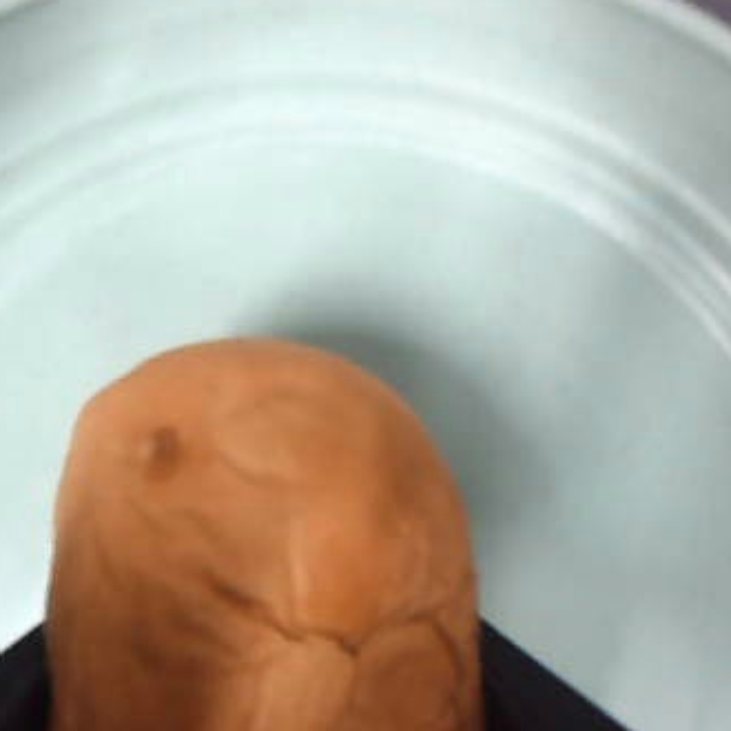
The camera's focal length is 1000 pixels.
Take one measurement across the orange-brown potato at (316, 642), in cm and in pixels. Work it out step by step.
Real span ≈ 4.4 cm
Endpoints: (47, 642), (475, 642)
Span in pixels = 475 - 47 = 428 px
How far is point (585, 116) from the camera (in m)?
0.143
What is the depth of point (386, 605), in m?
0.097
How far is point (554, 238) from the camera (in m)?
0.147
